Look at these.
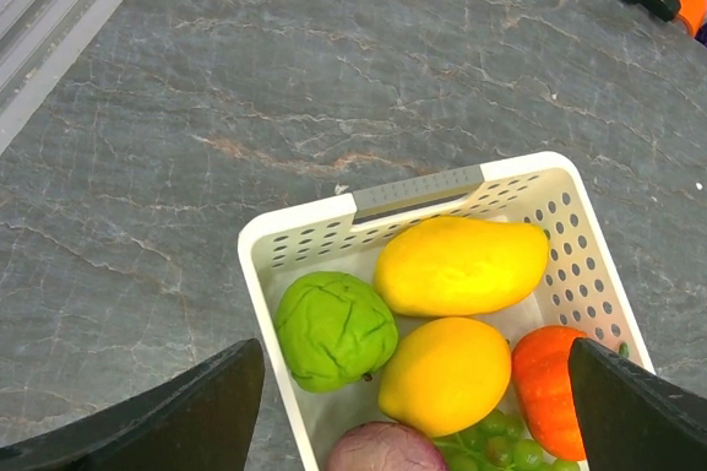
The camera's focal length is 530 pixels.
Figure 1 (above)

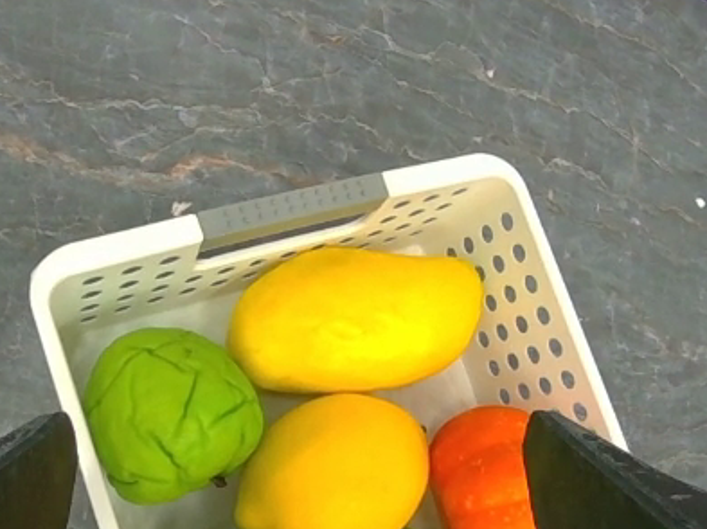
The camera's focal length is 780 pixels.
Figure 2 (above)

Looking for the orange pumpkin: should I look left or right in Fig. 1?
Right.
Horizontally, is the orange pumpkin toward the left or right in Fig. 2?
Right.
